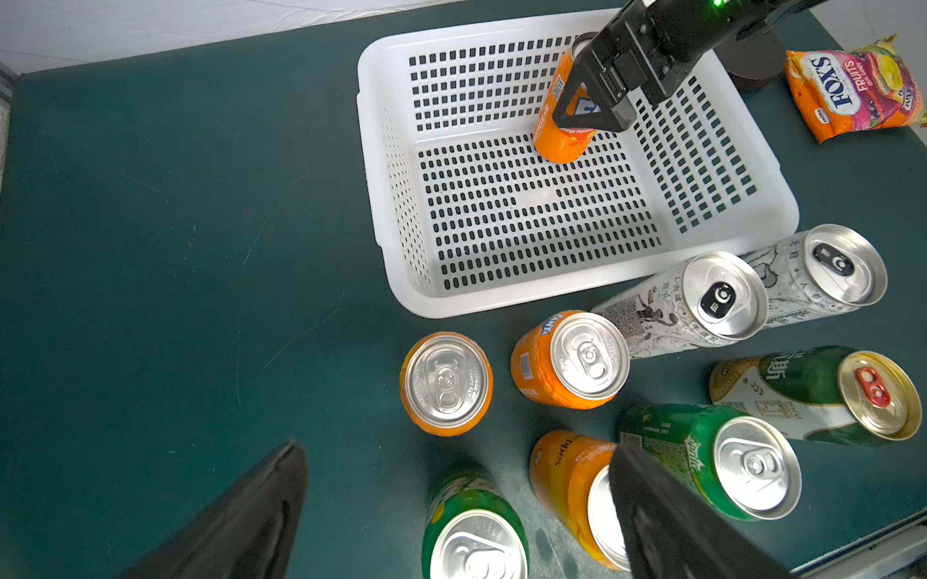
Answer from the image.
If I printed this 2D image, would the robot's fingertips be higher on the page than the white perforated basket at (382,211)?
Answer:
No.
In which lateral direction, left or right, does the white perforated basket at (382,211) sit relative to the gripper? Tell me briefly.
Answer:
Left, as far as I can tell.
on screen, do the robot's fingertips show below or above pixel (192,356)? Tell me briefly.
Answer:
In the image, the robot's fingertips are below pixel (192,356).
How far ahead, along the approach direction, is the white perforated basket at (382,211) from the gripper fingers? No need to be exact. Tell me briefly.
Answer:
189 mm along the approach axis.
